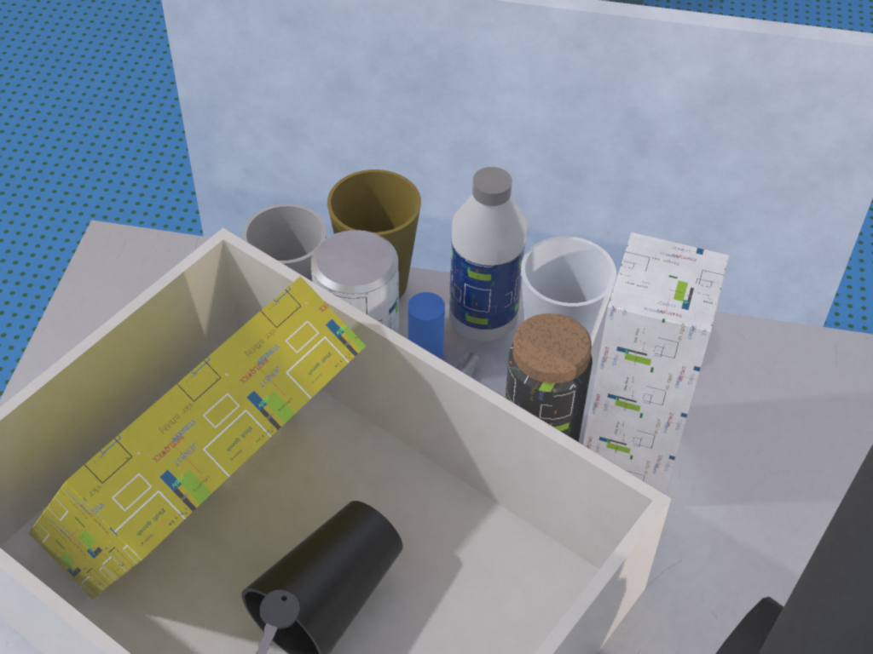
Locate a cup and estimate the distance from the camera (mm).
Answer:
(328, 577), 841 mm

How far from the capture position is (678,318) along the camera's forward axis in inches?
31.84

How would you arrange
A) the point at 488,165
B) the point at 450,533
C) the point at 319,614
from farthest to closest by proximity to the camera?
the point at 488,165 > the point at 450,533 > the point at 319,614

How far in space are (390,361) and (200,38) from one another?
21.13 inches

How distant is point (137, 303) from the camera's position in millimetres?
927

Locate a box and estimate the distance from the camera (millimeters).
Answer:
(193, 438), 799 millimeters

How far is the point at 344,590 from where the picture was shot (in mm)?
844

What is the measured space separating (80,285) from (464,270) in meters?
0.343

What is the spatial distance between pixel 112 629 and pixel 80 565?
0.058 m

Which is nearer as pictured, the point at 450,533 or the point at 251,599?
the point at 251,599

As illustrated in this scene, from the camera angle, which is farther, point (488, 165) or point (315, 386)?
point (488, 165)

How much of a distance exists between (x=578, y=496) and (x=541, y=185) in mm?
560

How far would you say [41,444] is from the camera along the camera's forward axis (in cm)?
90.8

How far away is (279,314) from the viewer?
85.2 centimetres

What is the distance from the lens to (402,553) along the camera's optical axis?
3.049 feet

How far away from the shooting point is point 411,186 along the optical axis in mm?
1042

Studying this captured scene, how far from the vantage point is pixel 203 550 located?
3.045 ft

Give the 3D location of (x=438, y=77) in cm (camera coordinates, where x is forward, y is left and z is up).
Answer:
(128.3, -0.2, 25.3)

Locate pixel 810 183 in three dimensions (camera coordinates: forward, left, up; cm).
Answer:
(129.9, -38.3, 14.7)
